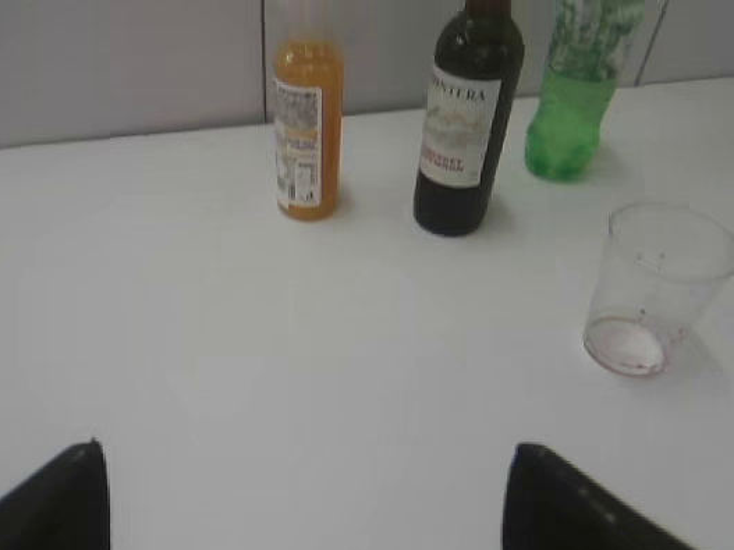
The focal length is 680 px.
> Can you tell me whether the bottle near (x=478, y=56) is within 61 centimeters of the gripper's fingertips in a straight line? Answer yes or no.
yes
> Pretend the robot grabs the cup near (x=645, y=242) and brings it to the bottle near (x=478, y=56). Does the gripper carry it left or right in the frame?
left
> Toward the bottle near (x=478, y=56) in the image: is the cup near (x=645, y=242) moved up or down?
up
